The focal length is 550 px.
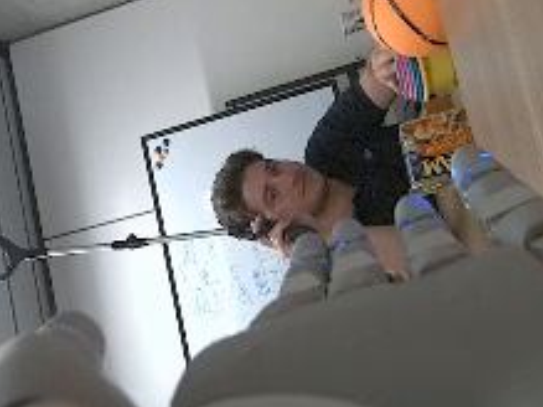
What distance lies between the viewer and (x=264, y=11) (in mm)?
2373

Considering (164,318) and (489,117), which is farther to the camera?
(164,318)

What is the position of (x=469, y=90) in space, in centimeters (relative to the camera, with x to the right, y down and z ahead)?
(17.1, -9.3, 48.7)

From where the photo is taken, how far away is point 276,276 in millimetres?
2072

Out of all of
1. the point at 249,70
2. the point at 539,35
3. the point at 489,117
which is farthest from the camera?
the point at 249,70

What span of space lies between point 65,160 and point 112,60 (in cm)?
47.5

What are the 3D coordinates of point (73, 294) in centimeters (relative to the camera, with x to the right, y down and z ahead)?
(-89.9, 36.6, 245.3)

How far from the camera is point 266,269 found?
2076mm

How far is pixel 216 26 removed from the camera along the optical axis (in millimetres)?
2400

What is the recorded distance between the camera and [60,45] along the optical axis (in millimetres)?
2486

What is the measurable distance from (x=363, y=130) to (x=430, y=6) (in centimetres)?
82.3

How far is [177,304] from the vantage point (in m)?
2.127

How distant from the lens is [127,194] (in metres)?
2.435

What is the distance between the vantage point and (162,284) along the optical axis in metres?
2.395

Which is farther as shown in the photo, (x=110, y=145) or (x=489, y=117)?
(x=110, y=145)

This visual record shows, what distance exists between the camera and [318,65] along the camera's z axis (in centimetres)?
235.1

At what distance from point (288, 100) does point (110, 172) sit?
91.6 cm

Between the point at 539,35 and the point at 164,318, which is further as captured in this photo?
the point at 164,318

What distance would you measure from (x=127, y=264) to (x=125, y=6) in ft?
3.574

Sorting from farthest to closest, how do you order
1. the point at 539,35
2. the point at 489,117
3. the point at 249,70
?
the point at 249,70
the point at 489,117
the point at 539,35

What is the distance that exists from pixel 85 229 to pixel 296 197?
1484 mm

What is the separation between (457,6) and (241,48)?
201.0cm

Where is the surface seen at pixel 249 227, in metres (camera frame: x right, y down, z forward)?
(-0.058, 0.046, 1.305)
